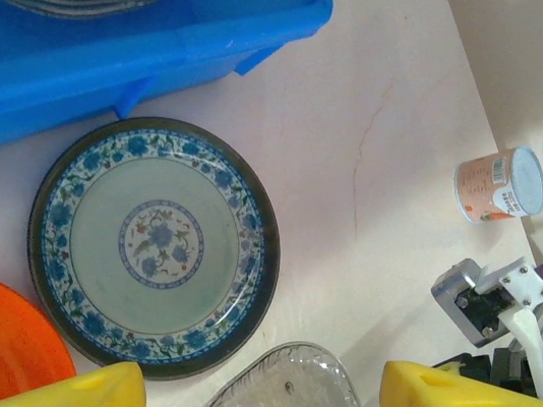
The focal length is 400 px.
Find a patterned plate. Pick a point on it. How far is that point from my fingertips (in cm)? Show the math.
Where the fingertips would meet: at (262, 382), depth ~ 9.4 cm
Patterned plate: at (155, 245), depth ~ 23.8 cm
Forward = object depth - fingertip depth = 23.8 - 9.4 = 14.4 cm
Right of the fingertips ~ -6.2 cm
Down from the fingertips ~ -2.8 cm
Straight-line distance = sqrt(forward**2 + right**2 + down**2) = sqrt(14.4**2 + (-6.2)**2 + (-2.8)**2) = 15.9 cm
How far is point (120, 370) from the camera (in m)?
0.09
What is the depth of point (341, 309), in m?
0.32
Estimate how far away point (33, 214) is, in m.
0.19
